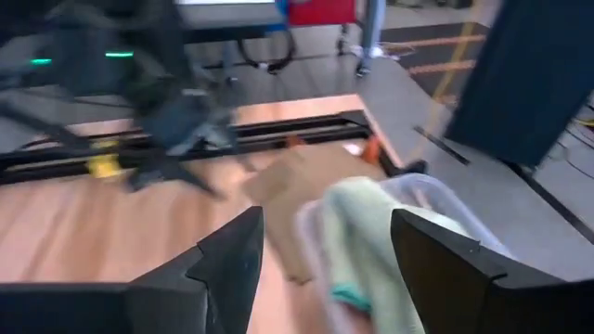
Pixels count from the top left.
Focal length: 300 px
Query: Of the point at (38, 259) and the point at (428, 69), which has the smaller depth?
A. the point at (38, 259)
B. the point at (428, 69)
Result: A.
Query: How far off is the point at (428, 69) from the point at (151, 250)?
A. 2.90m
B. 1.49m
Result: A.
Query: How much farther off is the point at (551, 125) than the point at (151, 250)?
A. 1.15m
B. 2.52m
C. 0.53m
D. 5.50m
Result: A.
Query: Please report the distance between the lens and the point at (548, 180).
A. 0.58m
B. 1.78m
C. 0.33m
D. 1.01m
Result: B.
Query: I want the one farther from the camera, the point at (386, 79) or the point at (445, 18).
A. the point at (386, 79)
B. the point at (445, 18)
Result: B.
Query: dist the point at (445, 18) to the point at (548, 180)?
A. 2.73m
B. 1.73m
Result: A.
